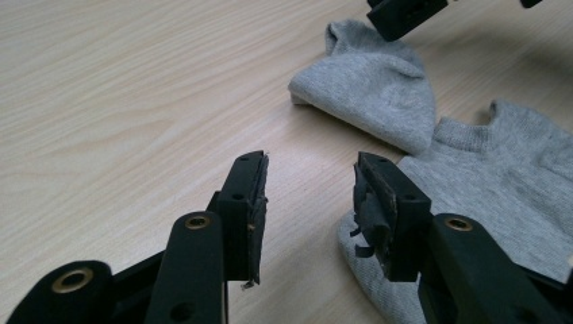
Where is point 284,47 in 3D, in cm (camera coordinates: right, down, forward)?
(-0.2, -8.6, 21.9)

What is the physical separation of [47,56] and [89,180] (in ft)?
0.427

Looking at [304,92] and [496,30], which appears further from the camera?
[496,30]

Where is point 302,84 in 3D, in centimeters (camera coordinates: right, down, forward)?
(0.8, -4.3, 16.1)

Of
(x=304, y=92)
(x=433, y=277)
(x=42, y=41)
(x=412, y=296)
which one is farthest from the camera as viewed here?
(x=42, y=41)

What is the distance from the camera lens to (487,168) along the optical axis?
151 mm

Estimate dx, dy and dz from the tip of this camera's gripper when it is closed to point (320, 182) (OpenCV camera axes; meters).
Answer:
(0.008, 0.003, 0.038)

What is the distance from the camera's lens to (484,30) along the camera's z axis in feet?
0.759

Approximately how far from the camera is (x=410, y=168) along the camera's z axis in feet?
0.501

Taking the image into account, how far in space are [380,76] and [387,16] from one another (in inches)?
1.72

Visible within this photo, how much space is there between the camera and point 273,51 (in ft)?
0.710

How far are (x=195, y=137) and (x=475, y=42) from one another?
0.217 m

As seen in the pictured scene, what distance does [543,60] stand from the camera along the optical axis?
0.209 metres

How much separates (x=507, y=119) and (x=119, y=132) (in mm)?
225

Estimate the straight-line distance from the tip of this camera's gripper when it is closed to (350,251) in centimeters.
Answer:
3.8

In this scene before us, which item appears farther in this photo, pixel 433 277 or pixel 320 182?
pixel 320 182

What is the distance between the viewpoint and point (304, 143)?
6.56 inches

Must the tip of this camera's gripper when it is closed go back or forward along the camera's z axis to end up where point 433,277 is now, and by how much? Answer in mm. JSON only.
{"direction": "back", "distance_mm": 44}

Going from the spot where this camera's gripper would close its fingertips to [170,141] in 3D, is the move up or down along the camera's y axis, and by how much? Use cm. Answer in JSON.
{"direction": "up", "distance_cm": 2.0}

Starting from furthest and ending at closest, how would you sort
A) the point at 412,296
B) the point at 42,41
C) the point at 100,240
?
the point at 42,41 → the point at 100,240 → the point at 412,296

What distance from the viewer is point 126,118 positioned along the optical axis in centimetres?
17.9

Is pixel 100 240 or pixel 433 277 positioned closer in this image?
pixel 433 277

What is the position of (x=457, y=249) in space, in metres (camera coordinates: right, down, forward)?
(0.036, 0.018, 0.061)

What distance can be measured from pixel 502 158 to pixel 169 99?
0.197 metres

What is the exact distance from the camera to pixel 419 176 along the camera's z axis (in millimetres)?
150

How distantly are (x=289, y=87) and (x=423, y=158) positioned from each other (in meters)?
0.082

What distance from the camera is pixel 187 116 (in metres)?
0.180
